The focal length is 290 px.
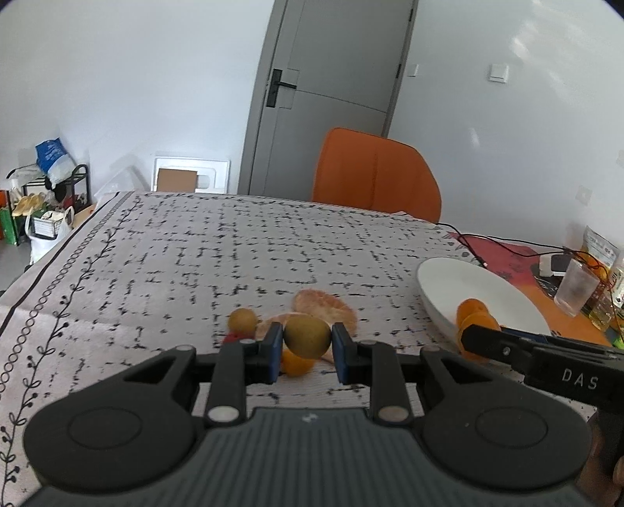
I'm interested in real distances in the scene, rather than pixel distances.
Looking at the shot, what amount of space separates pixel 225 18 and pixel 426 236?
1600 mm

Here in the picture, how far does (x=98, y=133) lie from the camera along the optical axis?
4.226 ft

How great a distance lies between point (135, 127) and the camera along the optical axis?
1352 millimetres

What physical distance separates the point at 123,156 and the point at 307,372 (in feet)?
5.87

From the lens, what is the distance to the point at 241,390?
0.07 metres

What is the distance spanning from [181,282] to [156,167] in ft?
5.09

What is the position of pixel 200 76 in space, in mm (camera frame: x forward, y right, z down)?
(1309, -612, -1031)

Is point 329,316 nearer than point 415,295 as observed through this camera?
Yes

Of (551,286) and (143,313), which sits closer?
(143,313)

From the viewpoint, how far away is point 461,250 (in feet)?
1.70

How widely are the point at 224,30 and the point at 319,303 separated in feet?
5.51

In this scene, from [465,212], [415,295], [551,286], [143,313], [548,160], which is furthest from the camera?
[465,212]

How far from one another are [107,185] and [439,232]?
157.6cm

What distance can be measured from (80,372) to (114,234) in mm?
228

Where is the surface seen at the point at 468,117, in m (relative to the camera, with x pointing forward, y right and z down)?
(1.060, 0.723, -0.649)

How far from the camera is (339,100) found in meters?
1.56

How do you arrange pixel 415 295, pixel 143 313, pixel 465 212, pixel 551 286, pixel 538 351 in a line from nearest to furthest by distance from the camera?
1. pixel 538 351
2. pixel 143 313
3. pixel 415 295
4. pixel 551 286
5. pixel 465 212

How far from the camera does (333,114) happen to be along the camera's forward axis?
160.0 cm

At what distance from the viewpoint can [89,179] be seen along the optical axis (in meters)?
1.39

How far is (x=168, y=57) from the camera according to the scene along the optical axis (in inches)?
46.96

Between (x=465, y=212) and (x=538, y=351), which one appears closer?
(x=538, y=351)

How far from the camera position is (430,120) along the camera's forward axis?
1.31 metres

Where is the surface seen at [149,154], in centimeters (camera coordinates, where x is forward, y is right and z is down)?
(145.9, -95.2, -63.1)
